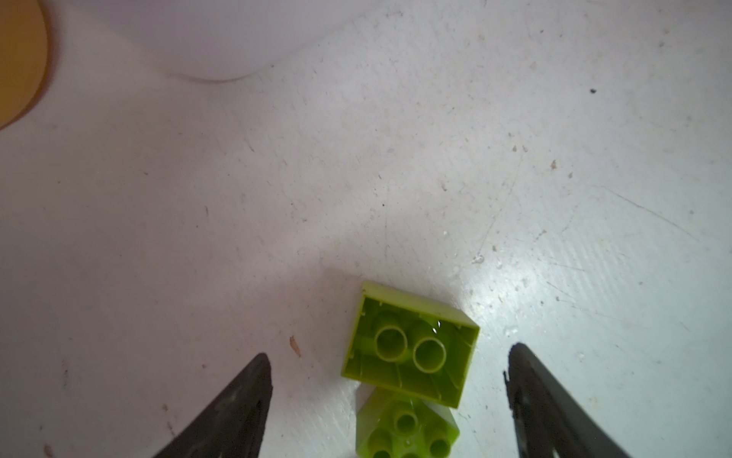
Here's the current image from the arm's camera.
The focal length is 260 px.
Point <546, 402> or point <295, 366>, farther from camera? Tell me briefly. Between point <546, 402> and point <295, 366>, the one lying at greater depth is point <295, 366>.
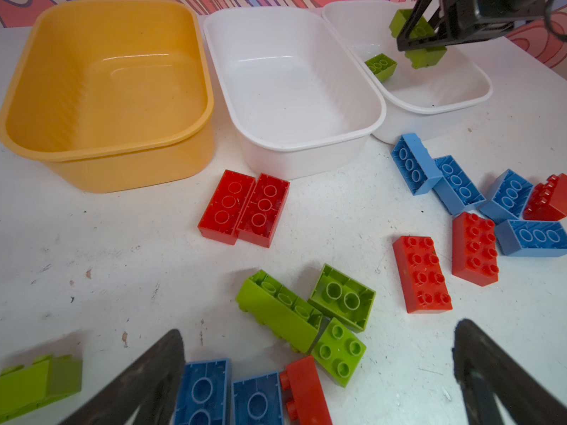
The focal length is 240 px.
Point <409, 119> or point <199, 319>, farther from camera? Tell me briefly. Between point <409, 119> and point <199, 319>, the one lying at greater depth is point <409, 119>.
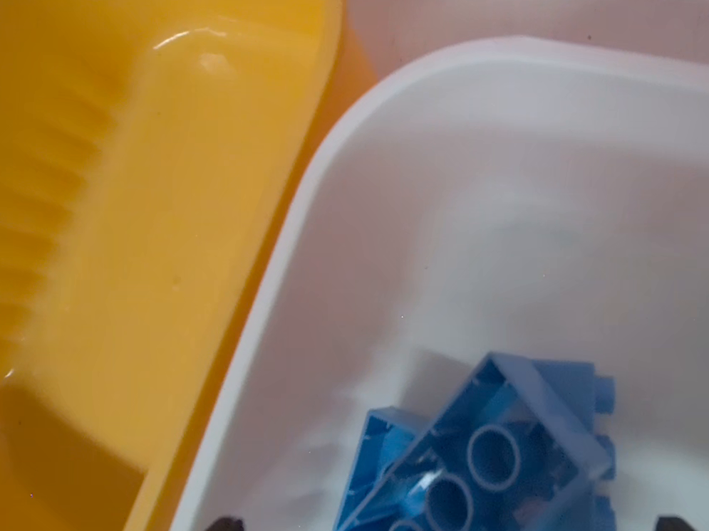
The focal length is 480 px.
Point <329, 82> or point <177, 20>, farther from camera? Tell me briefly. Between point <329, 82> and point <177, 20>, the one lying at greater depth is point <177, 20>.
